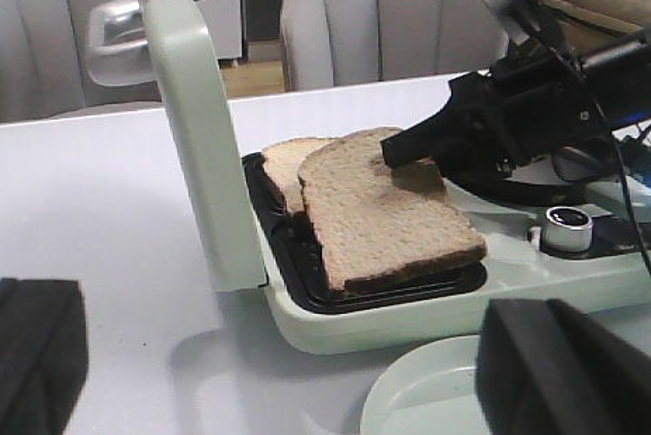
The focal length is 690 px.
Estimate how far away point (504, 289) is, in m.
0.453
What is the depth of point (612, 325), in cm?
50.5
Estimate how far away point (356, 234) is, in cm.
47.1
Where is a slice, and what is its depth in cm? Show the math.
Position in the image: (388, 227)
Endpoints: (313, 229), (445, 188)
Size in pixels = √((445 − 313)² + (229 − 188)²) = 138 px
Actual size ≈ 10.2 cm
Distance = focal length × actual size / size in pixels = 690 × 10.2 / 138 = 51.0 cm
